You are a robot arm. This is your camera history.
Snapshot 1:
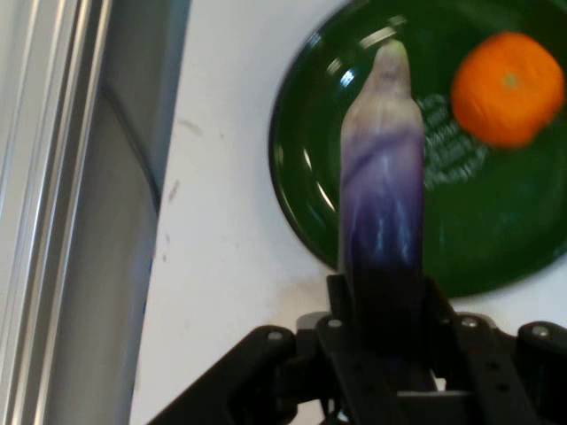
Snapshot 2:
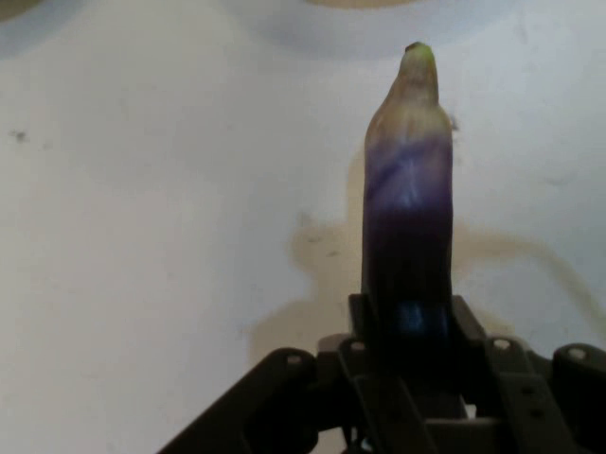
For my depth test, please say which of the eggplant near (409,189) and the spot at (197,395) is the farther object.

spot at (197,395)

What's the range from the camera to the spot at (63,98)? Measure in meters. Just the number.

0.326

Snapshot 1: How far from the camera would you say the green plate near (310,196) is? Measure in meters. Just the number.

0.388

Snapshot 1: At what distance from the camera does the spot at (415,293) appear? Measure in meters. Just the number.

0.158

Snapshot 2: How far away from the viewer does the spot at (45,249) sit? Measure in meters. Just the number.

0.339

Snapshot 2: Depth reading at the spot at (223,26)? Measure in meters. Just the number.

0.300

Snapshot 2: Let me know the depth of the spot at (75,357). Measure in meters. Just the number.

0.339

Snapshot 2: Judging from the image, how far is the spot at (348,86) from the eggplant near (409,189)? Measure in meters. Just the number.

0.146

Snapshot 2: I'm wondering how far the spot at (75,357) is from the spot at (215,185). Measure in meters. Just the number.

0.134

